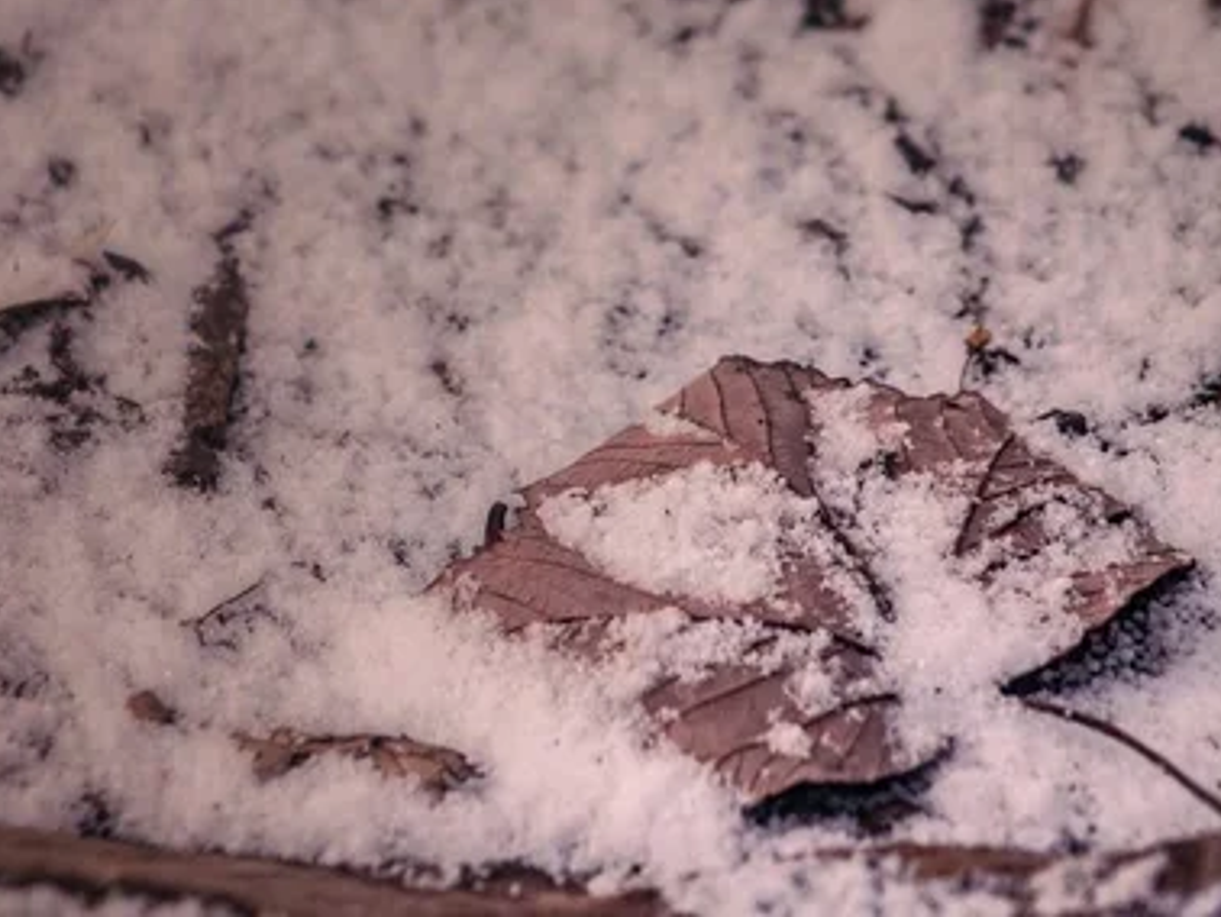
Tell me the distance from the viewpoint to the plant debris @ (812, 566). [inches] Number only.
9.5
